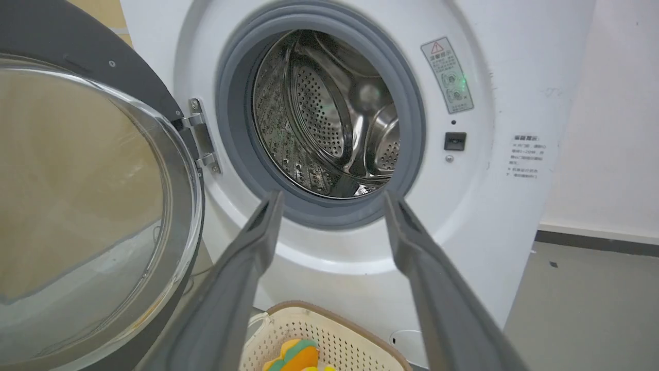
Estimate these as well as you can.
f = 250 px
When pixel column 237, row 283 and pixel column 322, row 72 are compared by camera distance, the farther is pixel column 322, row 72.
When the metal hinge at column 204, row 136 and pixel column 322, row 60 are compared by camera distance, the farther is pixel column 322, row 60.
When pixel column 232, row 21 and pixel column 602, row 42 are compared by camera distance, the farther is pixel column 602, row 42.
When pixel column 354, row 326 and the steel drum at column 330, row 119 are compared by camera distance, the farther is the steel drum at column 330, row 119.
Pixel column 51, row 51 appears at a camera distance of 0.275 meters.
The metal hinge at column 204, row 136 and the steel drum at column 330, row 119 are 0.385 meters apart.
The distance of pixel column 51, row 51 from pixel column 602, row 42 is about 0.975 meters.
